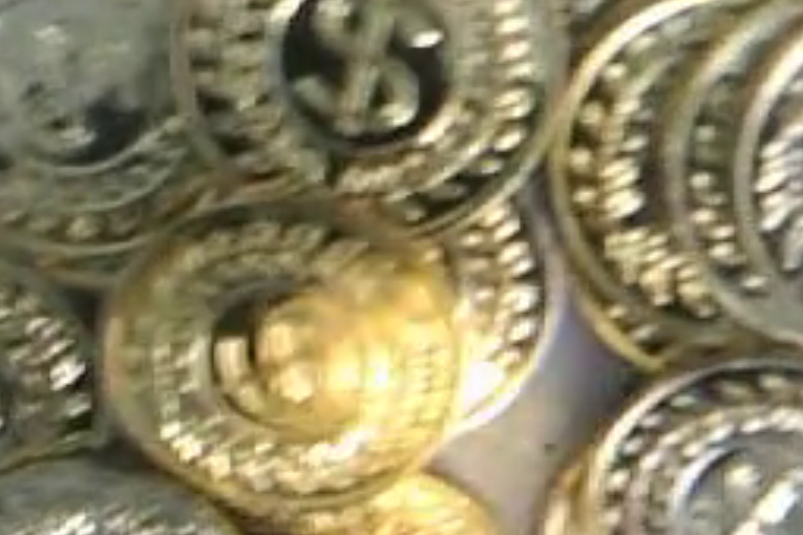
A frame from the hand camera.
open gripper how much for the gold coin near column 284, row 347? In meters, please. Roughly is fine. Just the number.

0.03

